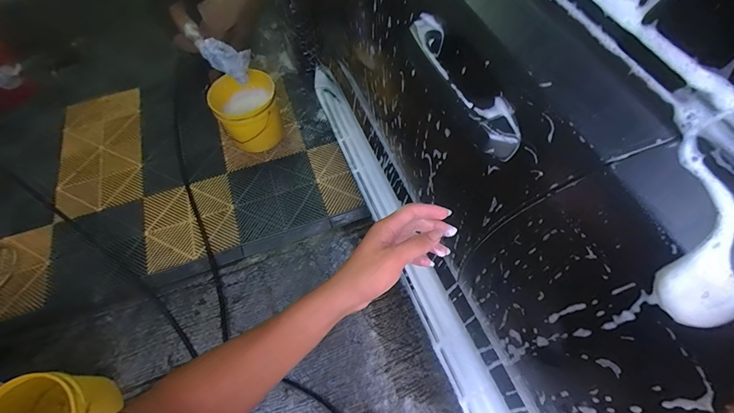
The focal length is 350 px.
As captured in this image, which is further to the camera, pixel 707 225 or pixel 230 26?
pixel 230 26

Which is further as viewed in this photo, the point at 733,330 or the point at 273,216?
the point at 273,216

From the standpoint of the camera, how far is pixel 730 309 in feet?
0.908

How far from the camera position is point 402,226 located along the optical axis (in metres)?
0.414

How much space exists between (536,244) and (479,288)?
255 mm

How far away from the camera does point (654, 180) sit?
1.046 ft

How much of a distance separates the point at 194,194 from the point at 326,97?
32.51 inches

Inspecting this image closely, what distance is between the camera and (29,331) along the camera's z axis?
4.678 feet

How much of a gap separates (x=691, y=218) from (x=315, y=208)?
1443 millimetres

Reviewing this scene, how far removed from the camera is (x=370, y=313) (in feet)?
4.748

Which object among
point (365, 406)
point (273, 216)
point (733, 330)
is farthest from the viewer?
point (273, 216)

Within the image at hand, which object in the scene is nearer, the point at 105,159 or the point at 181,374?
the point at 181,374

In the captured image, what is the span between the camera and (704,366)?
0.301m

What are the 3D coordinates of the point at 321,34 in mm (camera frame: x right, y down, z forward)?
(-168, -634, 1295)

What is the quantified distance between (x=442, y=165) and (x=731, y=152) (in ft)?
1.205

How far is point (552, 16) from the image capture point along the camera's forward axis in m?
0.386

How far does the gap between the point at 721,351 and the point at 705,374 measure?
0.029m

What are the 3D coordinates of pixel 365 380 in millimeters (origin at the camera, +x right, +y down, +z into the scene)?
(-5, 671, 1352)

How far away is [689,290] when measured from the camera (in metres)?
0.294

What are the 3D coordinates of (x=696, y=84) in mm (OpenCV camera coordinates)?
(278, -103, 296)

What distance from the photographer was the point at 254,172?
5.802ft

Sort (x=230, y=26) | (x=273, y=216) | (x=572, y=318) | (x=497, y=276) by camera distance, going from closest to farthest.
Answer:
(x=572, y=318), (x=497, y=276), (x=273, y=216), (x=230, y=26)

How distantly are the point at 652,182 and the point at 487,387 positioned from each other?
0.906 meters
